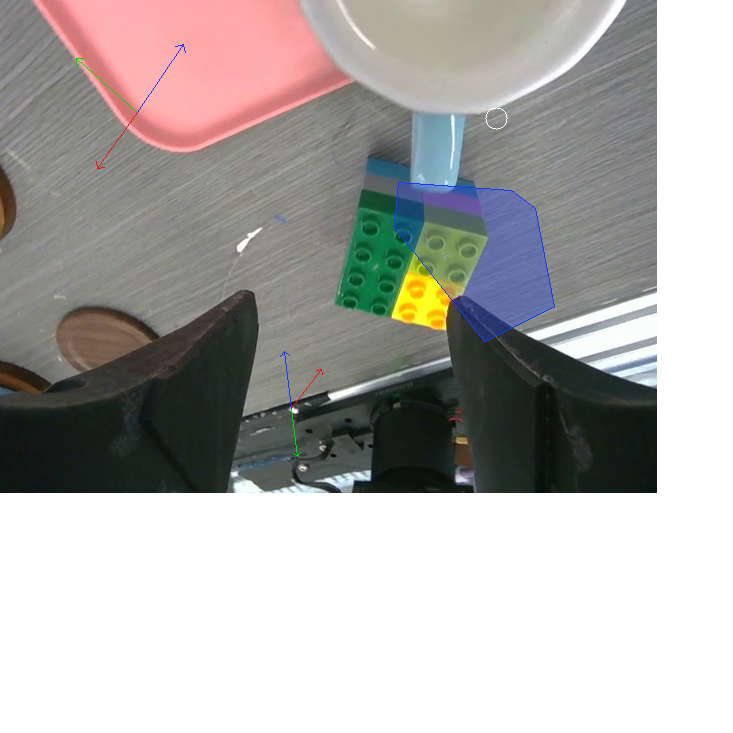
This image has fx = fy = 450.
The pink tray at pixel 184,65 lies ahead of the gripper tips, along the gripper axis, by 5.6 inches.
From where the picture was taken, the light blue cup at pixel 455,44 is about 4.7 inches away.
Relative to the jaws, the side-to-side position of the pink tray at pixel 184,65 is 3.5 inches left.
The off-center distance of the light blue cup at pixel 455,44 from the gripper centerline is 1.1 inches right.
